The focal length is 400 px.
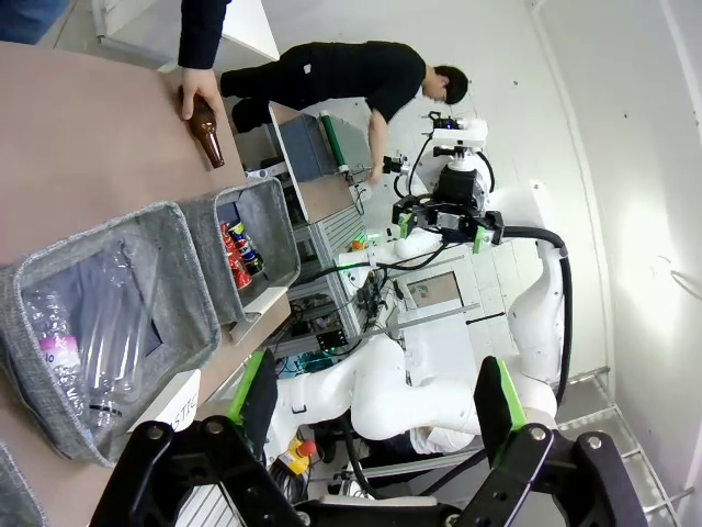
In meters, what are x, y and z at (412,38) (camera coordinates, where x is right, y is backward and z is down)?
(0.510, -2.863, -1.887)

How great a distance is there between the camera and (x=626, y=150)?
2.067 meters

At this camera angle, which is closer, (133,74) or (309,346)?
(133,74)

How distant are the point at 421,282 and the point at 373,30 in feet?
6.893

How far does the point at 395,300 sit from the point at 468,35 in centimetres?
221.5

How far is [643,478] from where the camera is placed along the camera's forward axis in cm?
222.8

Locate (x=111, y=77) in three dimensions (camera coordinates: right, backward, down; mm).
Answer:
(-407, -534, -326)

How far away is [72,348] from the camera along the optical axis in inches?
13.25

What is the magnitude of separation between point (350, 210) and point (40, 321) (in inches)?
91.10

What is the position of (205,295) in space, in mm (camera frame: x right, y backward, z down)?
(-205, -537, 37)

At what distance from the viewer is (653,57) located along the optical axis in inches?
55.13

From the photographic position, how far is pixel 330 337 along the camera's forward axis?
7.007ft

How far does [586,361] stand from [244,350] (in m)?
3.729

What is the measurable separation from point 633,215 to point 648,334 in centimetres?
89.3

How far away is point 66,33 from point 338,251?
1871 millimetres

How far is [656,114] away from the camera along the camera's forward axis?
5.207 feet

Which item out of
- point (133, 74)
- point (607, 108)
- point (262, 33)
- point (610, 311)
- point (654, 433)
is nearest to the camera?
point (133, 74)

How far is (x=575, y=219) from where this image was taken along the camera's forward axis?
9.830ft

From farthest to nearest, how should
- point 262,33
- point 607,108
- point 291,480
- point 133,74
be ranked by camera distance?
point 607,108 → point 262,33 → point 291,480 → point 133,74

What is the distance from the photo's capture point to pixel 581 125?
2.619m

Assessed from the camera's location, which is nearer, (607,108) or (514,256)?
(607,108)

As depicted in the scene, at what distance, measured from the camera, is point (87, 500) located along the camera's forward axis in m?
0.329

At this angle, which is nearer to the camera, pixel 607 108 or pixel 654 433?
pixel 607 108
